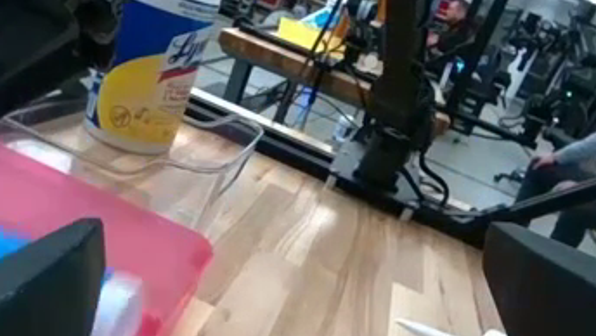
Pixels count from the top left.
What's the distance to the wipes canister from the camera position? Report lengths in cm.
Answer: 60.6 centimetres
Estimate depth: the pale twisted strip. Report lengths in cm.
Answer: no pale twisted strip visible
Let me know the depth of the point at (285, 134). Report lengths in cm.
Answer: 90.2 centimetres
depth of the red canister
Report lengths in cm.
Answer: not found
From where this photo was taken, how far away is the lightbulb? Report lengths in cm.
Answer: no lightbulb visible
